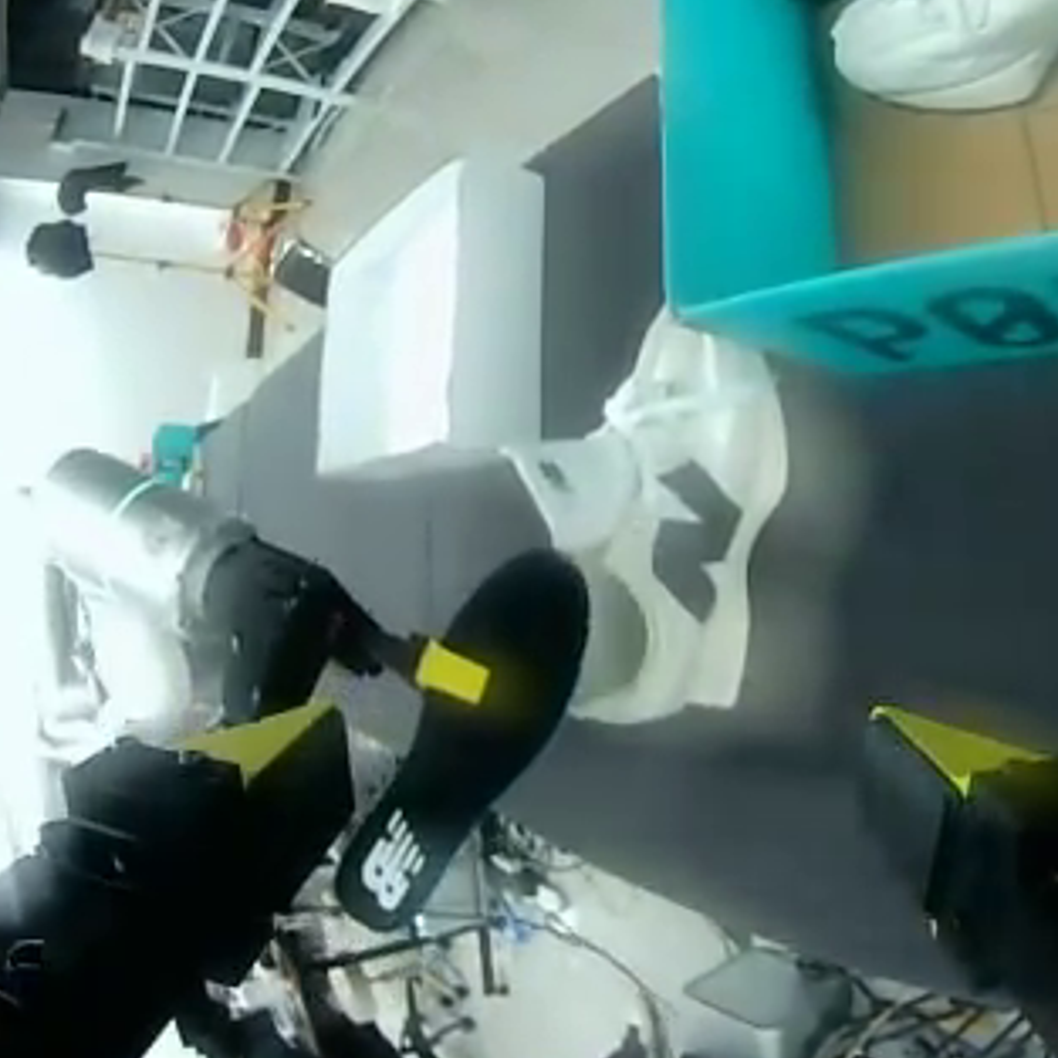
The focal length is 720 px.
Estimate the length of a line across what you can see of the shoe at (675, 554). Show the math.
True size ≈ 22.9 cm
Opposite edges: (631, 375), (712, 703)
Size in the image = sqrt((712 - 631)^2 + (703 - 375)^2) = 338 px
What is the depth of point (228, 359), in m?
4.256
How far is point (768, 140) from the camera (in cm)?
38.3
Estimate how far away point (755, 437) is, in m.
0.449
